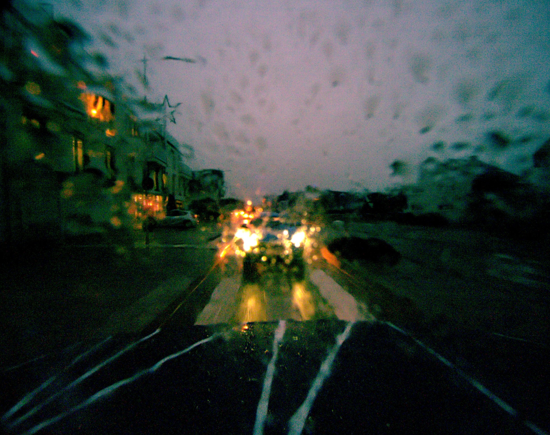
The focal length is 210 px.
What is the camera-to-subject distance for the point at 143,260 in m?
6.90

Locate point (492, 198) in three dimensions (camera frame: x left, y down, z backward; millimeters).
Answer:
(-30155, -2592, -27532)

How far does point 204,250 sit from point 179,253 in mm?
919

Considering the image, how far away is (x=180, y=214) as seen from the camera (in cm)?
1725

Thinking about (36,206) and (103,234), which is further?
(103,234)

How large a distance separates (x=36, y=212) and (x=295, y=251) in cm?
1189

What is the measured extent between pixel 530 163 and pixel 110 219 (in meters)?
38.7

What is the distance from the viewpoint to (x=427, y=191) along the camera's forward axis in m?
31.5

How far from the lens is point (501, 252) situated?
277 inches

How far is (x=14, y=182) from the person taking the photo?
872 cm

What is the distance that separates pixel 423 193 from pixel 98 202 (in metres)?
39.9

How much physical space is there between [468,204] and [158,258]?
34.9m

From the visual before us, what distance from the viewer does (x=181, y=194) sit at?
30079 millimetres

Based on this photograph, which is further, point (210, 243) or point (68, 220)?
point (68, 220)

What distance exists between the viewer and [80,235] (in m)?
11.7

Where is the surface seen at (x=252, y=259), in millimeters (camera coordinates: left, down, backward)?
(591, 1105, -5465)

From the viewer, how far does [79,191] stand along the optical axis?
470 inches

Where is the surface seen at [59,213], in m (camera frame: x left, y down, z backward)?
(8.91, -0.17, -8.97)

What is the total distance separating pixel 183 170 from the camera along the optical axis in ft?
94.7

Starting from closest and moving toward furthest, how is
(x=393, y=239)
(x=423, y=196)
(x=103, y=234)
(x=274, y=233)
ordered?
(x=274, y=233), (x=393, y=239), (x=103, y=234), (x=423, y=196)

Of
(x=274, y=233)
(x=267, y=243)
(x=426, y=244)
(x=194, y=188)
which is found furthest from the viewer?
(x=194, y=188)

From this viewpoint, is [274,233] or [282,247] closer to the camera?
[282,247]

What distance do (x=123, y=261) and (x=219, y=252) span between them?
3.03 metres
